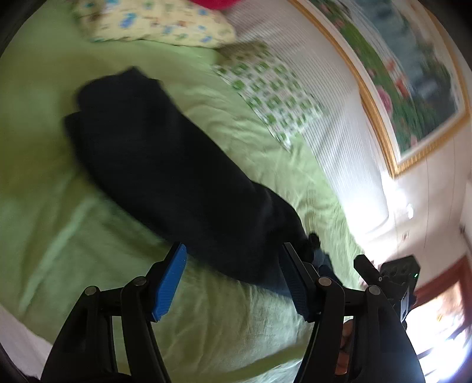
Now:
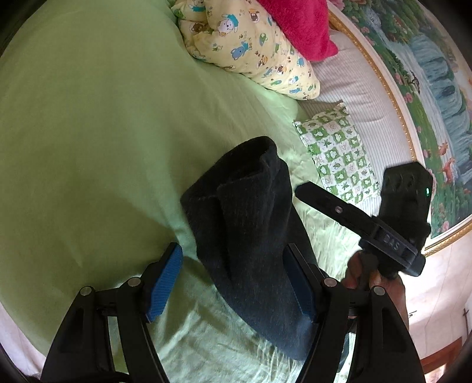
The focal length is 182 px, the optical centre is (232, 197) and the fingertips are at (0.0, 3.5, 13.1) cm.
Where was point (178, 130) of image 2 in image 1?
[66, 90]
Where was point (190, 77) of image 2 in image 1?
[84, 56]
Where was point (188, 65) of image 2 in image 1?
[83, 49]
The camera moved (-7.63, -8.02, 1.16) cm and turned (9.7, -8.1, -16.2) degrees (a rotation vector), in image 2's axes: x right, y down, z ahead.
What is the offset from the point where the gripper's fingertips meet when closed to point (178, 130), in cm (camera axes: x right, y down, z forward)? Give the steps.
Match in image 1: (66, 90)
Lens distortion: too large to triangulate
Estimated depth ≈ 14.1 cm
Right of the camera ≈ -4.5 cm
Down from the camera ≈ -5.7 cm
From the fingertips = (right, down, depth) − fingertips = (-4.5, -5.7, 14.1) − (0.0, 3.5, 13.1) = (-4.5, -9.2, 1.0) cm
Would the fingertips close on that exact spot? no
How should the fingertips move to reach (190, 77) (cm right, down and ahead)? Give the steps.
Match in image 1: (84, 56)
Lens distortion: too large to triangulate
Estimated depth ≈ 17.5 cm
Right of the camera ≈ -4.9 cm
Down from the camera ≈ -14.1 cm
From the fingertips = (right, down, depth) − fingertips = (-4.9, -14.1, 17.5) − (0.0, 3.5, 13.1) = (-4.9, -17.6, 4.4) cm
Would the fingertips close on that exact spot? no
